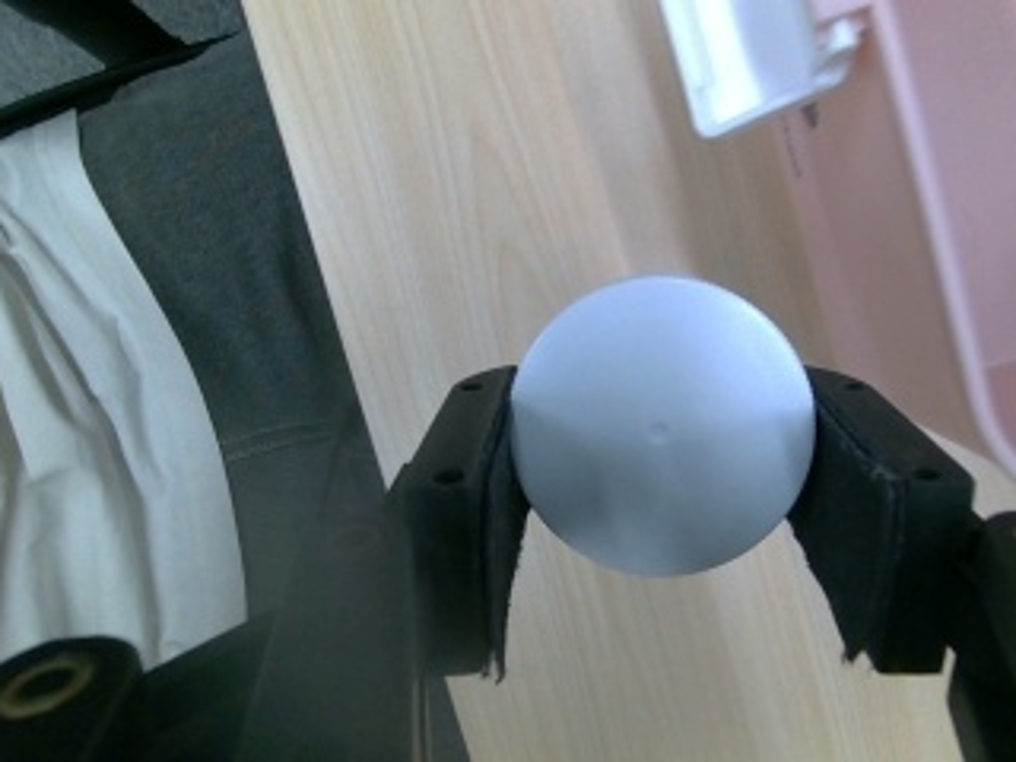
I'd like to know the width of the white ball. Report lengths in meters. around 0.040 meters
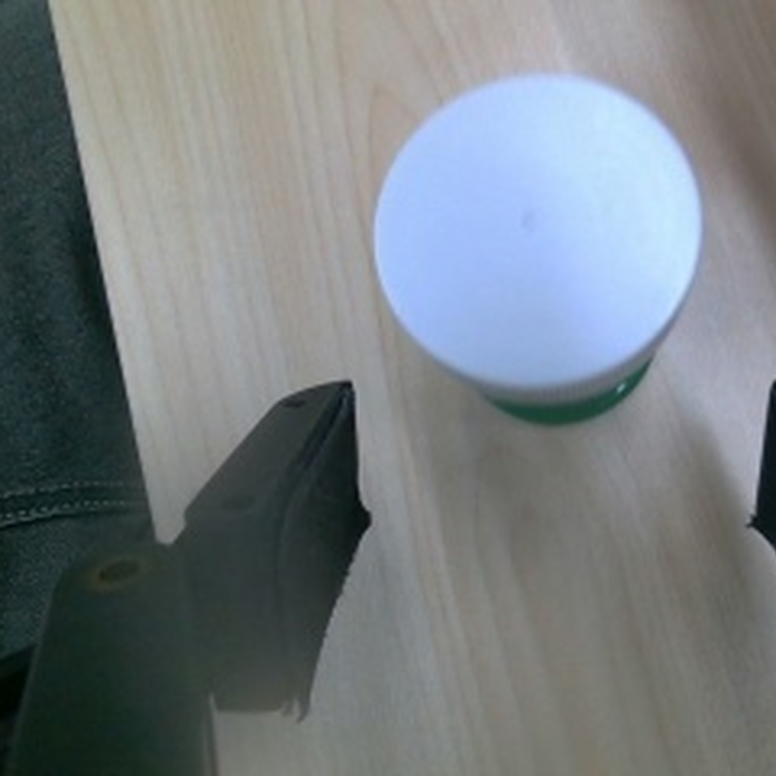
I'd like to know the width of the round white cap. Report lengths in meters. around 0.039 meters
